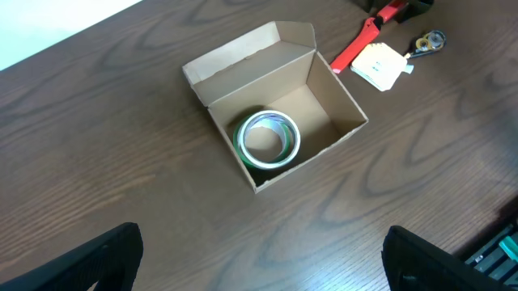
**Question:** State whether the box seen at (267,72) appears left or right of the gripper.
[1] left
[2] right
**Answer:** [2]

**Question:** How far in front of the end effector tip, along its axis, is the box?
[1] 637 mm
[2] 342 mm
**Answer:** [2]

